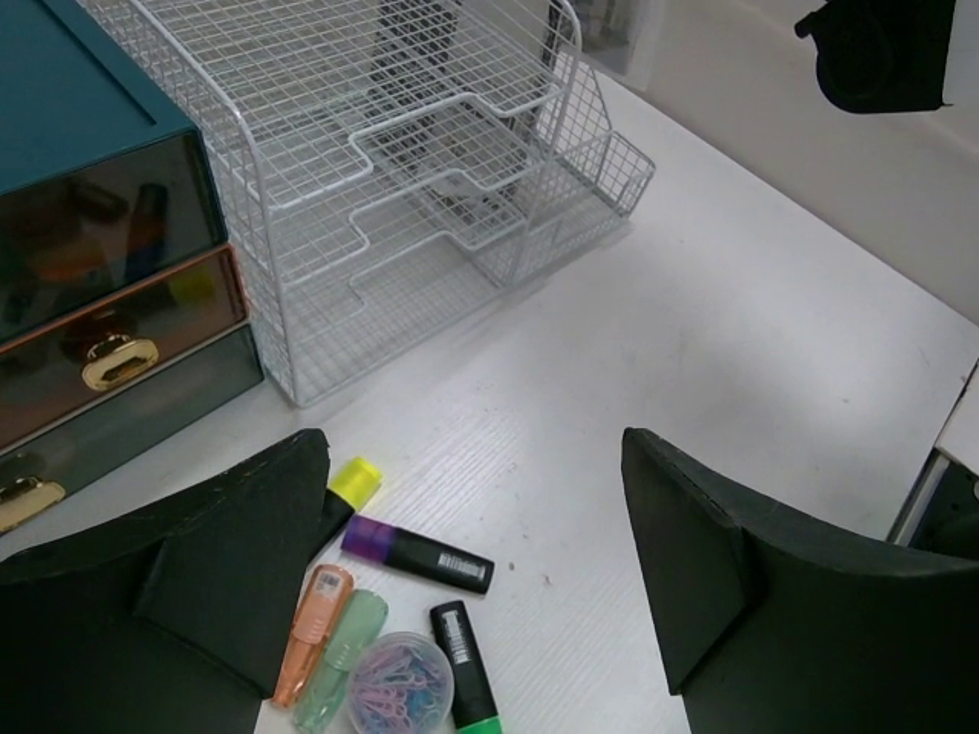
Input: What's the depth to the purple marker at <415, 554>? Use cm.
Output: 40.5 centimetres.
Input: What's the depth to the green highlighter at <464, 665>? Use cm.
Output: 37.4 centimetres.
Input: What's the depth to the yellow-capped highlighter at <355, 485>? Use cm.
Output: 42.2 centimetres.
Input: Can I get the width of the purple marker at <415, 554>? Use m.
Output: 0.025 metres.
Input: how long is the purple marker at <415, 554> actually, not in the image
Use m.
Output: 0.103 metres.
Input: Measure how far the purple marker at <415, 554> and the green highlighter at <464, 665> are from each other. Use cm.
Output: 7.7 centimetres.
